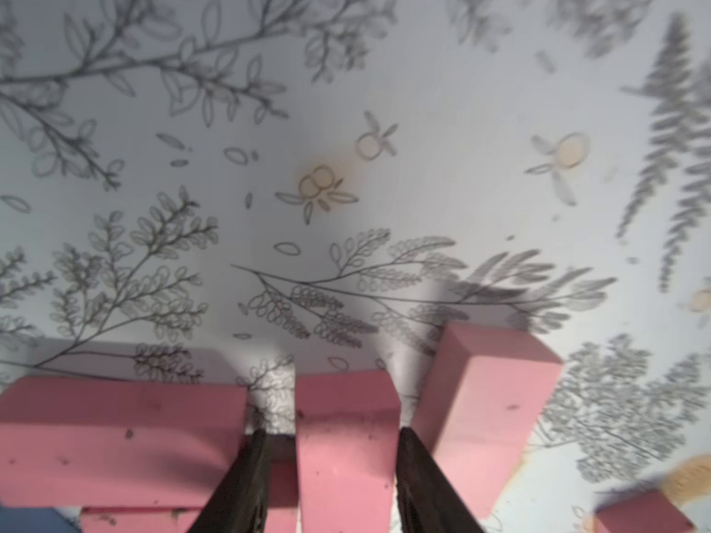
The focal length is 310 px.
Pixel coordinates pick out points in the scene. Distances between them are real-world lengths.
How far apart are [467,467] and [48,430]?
112 millimetres

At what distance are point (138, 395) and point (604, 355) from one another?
0.476 ft

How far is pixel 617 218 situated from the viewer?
9.3 centimetres

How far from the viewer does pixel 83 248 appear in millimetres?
68

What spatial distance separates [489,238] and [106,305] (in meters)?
0.10

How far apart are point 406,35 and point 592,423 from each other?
138 millimetres

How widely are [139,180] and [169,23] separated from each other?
1.19 inches

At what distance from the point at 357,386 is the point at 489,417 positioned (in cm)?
3.7

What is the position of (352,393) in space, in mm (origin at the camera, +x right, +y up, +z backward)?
(-1, -33, -87)

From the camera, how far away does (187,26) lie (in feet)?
0.19

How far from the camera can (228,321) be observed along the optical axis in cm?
8.2

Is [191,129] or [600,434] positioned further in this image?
[600,434]

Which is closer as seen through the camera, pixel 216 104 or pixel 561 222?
pixel 216 104

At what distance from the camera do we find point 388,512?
0.10m

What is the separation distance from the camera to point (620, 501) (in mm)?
144

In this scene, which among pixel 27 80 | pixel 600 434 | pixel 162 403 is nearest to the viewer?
pixel 27 80

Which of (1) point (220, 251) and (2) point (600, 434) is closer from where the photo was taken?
(1) point (220, 251)

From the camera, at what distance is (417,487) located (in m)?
0.07

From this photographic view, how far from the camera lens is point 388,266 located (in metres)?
0.09

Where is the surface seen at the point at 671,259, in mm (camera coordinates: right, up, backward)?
(94, 2, -102)

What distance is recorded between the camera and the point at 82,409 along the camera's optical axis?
73mm

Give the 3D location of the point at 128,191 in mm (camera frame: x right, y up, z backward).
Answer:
(-52, 16, -66)

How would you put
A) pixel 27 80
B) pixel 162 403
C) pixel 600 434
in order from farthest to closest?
pixel 600 434
pixel 162 403
pixel 27 80
